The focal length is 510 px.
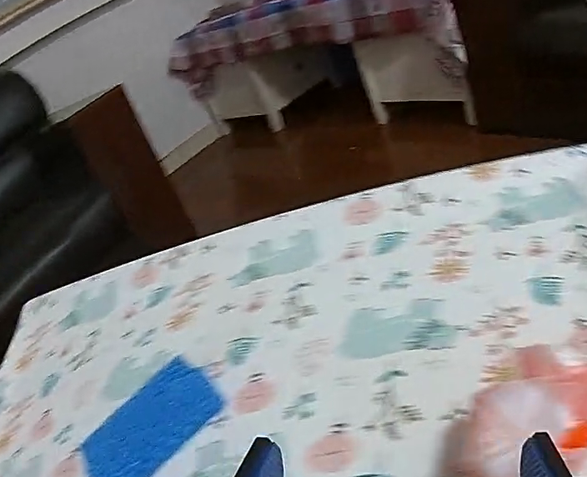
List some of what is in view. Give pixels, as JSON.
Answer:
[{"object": "crumpled pink-and-clear plastic bag", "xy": [541, 419]}]

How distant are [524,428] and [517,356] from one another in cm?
7.7

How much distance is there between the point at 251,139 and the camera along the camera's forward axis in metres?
2.167

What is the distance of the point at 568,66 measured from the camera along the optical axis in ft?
3.508

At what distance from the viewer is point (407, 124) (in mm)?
1694

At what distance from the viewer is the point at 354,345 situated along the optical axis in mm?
264

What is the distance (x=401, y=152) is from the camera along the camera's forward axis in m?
1.548

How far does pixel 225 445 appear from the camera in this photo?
244mm

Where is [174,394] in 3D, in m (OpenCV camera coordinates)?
(-0.072, 0.087, 0.285)

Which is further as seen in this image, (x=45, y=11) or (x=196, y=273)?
(x=45, y=11)

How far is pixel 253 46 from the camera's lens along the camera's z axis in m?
1.852

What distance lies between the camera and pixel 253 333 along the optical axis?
305 millimetres

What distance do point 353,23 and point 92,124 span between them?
833 mm

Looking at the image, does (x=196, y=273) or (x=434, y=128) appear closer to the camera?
(x=196, y=273)

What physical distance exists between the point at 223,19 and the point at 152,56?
368 mm

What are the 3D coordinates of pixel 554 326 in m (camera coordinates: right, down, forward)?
(0.123, 0.040, 0.218)

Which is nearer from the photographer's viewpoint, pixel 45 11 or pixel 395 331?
pixel 395 331

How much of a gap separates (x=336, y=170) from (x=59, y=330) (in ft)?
4.195
